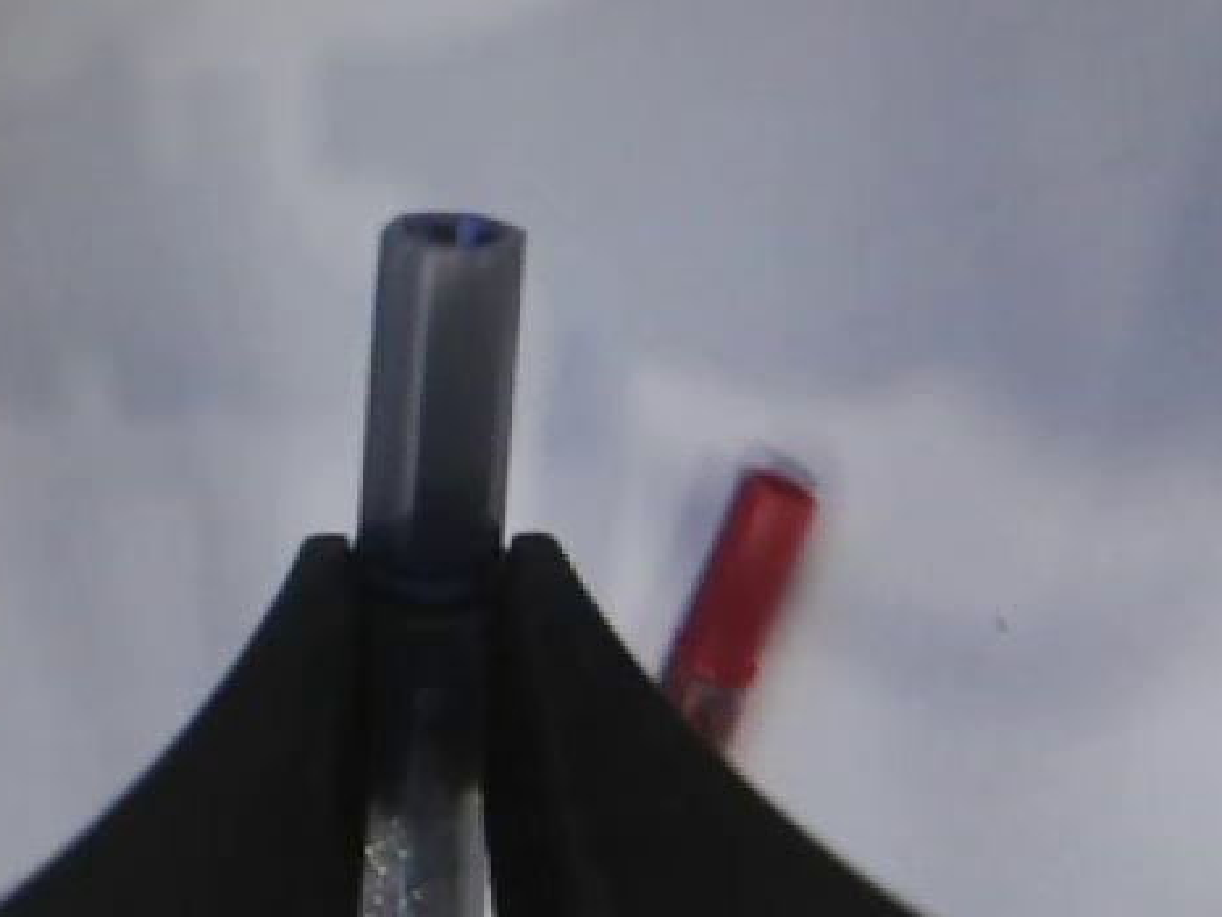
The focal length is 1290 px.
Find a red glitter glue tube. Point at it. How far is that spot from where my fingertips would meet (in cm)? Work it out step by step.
Where the fingertips would meet: at (421, 572), depth ≈ 12.1 cm
Red glitter glue tube: at (771, 516), depth ≈ 20.3 cm
Forward = object depth - fingertip depth = 20.3 - 12.1 = 8.2 cm
Right of the fingertips ≈ 5.4 cm
Down from the fingertips ≈ 0.8 cm
Straight-line distance = √(forward² + right² + down²) = √(8.2² + 5.4² + 0.8²) = 9.9 cm
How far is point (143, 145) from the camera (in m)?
0.267
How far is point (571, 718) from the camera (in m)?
0.085
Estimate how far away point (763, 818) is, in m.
0.074
